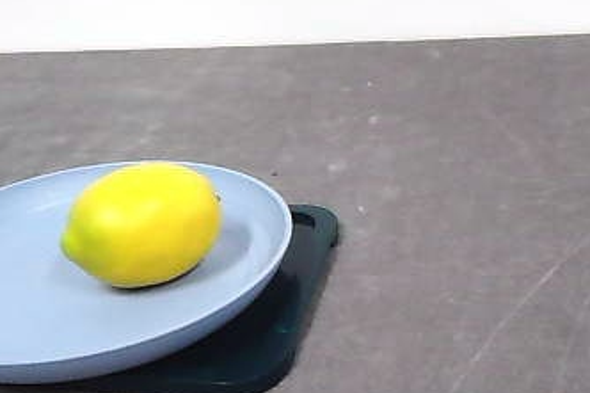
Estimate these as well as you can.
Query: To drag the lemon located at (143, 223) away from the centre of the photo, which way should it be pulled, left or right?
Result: Left
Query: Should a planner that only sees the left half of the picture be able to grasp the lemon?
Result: Yes
